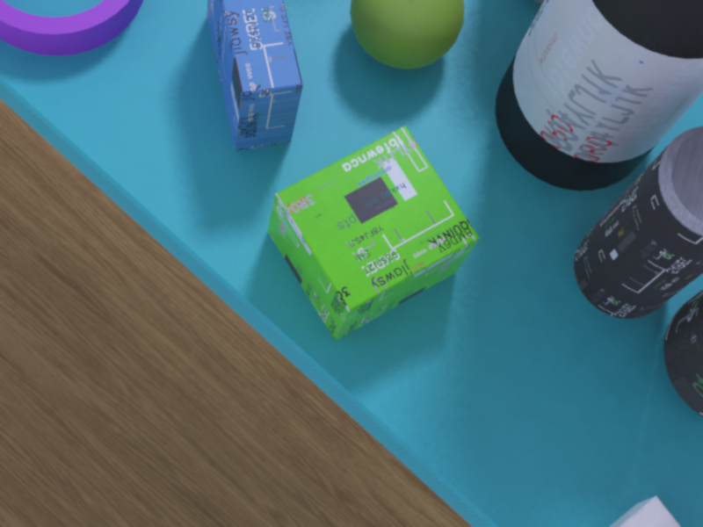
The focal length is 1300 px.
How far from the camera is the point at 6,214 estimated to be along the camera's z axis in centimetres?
157.6

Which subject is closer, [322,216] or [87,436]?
[322,216]

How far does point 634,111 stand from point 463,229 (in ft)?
0.32

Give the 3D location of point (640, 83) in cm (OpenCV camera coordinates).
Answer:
(12.8, -7.9, 57.4)

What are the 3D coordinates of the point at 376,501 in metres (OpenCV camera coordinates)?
(0.029, 0.279, 1.527)

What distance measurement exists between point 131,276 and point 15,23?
93.1 cm

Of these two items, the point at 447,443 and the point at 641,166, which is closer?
the point at 447,443

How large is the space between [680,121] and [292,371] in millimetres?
907

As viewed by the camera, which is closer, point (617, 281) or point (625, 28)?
point (625, 28)

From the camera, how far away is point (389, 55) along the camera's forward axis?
67.1cm

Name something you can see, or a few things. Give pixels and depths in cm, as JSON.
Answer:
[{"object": "box", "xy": [256, 69], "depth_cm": 61.5}]

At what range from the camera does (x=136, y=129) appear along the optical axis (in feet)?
2.21

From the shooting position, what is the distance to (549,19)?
60.1 cm

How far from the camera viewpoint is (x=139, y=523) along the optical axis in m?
1.48

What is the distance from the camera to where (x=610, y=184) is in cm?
69.6

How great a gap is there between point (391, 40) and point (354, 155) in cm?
7.5

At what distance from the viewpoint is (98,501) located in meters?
1.49

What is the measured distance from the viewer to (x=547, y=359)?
66.3 cm
